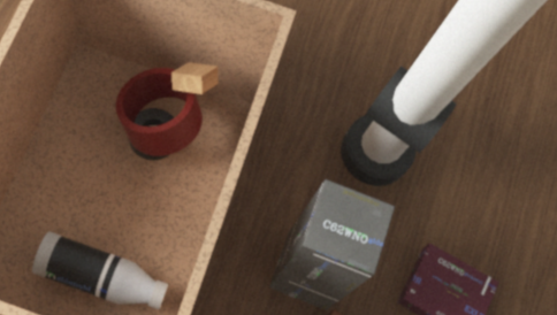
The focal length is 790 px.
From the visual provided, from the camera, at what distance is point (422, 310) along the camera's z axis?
3.017ft

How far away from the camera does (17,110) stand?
32.82 inches

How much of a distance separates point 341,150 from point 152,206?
24.6 centimetres

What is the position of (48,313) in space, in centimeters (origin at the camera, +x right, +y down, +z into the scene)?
(-25.6, 17.5, 86.3)

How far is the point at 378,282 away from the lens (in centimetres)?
94.7

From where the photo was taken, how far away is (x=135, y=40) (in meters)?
0.94

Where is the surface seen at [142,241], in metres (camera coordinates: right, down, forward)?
(-0.159, 0.099, 0.910)

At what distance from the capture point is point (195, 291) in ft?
2.24

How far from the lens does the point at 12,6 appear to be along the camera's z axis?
39.02 inches

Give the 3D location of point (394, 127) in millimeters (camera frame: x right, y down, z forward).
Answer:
(123, -33, 860)

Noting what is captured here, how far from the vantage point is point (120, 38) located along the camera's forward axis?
942mm

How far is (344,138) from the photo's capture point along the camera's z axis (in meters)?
0.98

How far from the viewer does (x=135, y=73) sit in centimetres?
98.5
